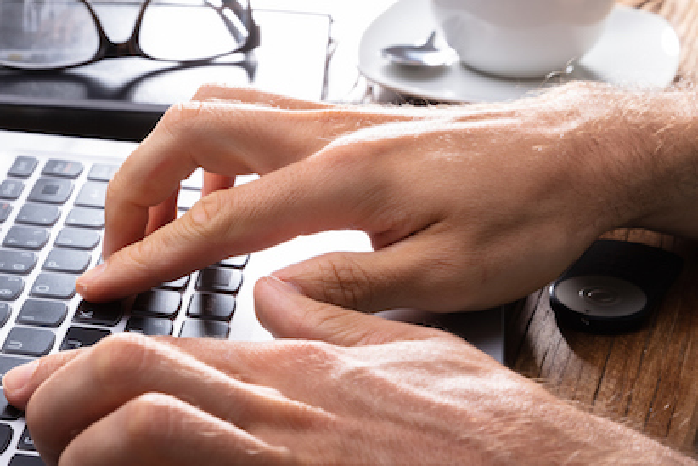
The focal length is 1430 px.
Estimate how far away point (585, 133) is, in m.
0.575
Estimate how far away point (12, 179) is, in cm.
62.2
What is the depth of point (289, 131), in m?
0.576
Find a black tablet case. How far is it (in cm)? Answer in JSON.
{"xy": [85, 85], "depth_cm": 67.8}
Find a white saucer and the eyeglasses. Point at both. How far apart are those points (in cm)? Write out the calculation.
White saucer: at (455, 82), depth ≈ 68.5 cm
Eyeglasses: at (82, 28), depth ≈ 72.1 cm
Gap in the image plane ≈ 18.5 cm
Depth gap = 72.1 - 68.5 = 3.6 cm
Straight-line distance = sqrt(gap in the image plane^2 + depth gap^2) = sqrt(18.5^2 + 3.6^2) = 18.8 cm
